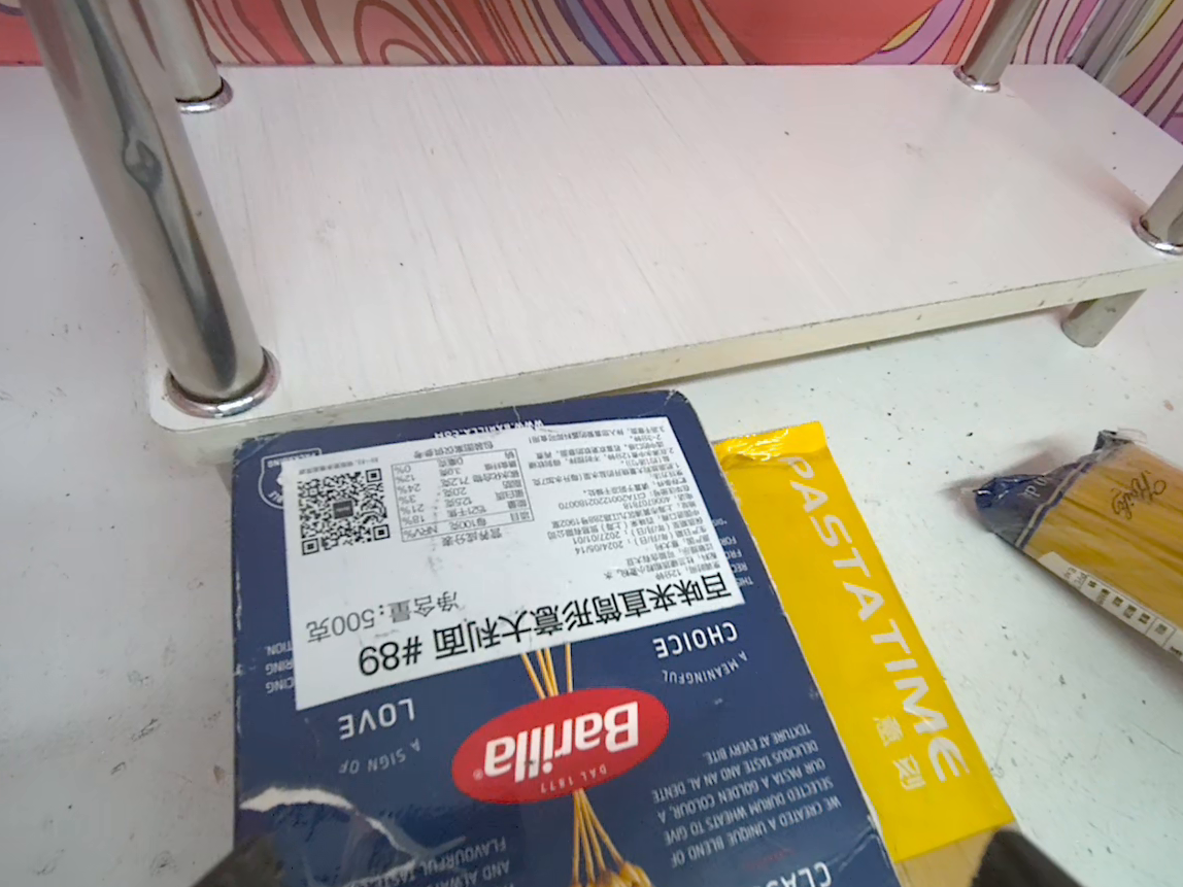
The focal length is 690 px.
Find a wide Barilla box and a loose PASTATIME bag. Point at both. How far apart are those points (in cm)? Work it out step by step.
Wide Barilla box: pixel (542, 738), depth: about 16.0 cm
Loose PASTATIME bag: pixel (863, 630), depth: about 23.6 cm
Offset in the image plane: about 10.1 cm
Depth offset = 23.6 - 16.0 = 7.6 cm
Straight-line distance = sqrt(offset in the image plane^2 + depth offset^2) = sqrt(10.1^2 + 7.6^2) = 12.6 cm
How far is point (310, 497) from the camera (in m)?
0.18
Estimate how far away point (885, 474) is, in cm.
32.3
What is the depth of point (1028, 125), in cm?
44.2
